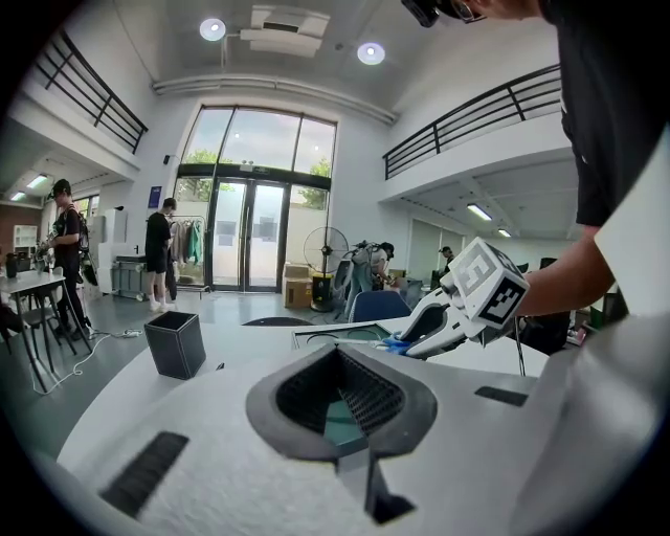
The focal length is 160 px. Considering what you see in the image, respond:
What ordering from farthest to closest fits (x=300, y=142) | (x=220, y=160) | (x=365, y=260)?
(x=300, y=142) > (x=220, y=160) > (x=365, y=260)

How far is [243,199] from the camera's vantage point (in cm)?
298.6

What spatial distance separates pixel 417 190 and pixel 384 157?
167.0cm

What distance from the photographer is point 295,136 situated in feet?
10.386

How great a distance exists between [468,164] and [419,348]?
276.0 cm

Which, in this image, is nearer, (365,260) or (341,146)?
(365,260)

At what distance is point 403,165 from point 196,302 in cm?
515.3

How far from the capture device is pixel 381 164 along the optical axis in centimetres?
373.1

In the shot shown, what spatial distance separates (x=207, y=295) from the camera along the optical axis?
266.7 centimetres

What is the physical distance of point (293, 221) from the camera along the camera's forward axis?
11.315 feet

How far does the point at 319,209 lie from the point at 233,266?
233.4cm

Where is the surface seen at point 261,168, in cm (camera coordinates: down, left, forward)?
(-215.2, 162.3, 295.8)

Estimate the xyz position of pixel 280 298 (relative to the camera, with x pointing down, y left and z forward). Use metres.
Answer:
(0.686, 1.155, 3.166)

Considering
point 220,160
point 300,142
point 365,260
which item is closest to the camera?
point 365,260

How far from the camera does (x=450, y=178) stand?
2.029 m

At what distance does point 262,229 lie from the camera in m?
3.222

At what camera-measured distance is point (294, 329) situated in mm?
531

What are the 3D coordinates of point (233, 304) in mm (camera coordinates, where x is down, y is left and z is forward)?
(687, 1826, 2530)

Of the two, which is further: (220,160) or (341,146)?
(341,146)

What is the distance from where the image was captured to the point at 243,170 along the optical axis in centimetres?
282.6

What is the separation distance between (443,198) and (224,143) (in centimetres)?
535.1

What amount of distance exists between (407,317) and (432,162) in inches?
114.19
